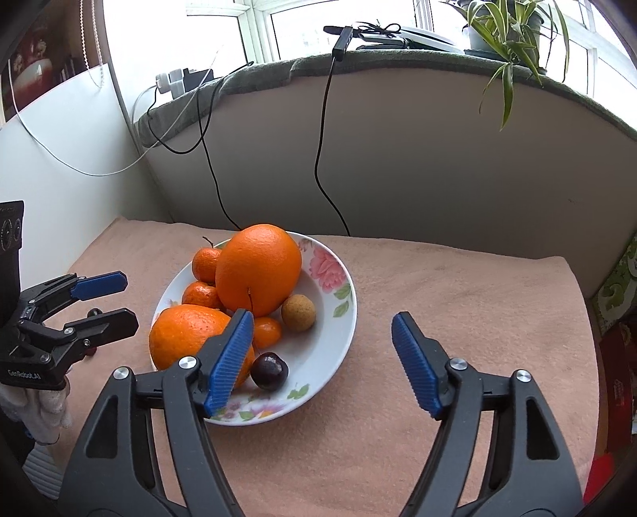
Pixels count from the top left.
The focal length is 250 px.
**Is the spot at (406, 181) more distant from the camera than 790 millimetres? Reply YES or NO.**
NO

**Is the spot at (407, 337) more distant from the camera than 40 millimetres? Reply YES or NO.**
YES

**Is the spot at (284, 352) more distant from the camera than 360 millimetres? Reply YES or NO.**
NO

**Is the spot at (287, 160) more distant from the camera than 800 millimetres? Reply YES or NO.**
NO

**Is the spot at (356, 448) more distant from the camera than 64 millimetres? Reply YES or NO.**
YES

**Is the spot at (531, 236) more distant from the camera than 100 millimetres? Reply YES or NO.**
YES

